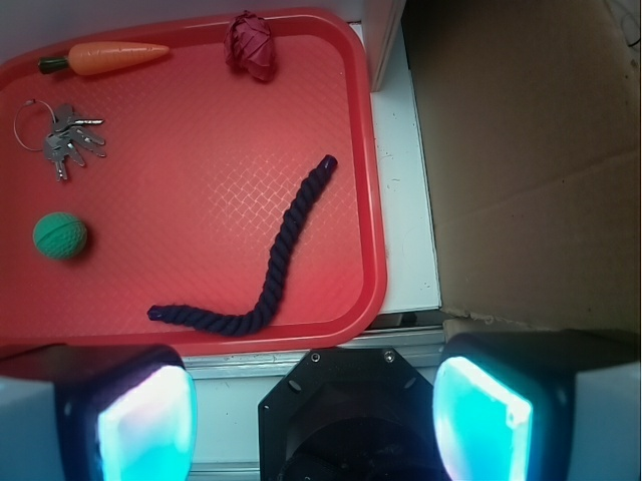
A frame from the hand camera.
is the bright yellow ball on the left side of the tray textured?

the ball on the left is textured, but it's green, not yellow.

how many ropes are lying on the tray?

just one

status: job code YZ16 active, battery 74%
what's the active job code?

it's YZ16

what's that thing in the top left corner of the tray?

it looks like a toy orange carrot with a green top.

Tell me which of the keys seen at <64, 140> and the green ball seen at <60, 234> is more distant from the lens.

the keys

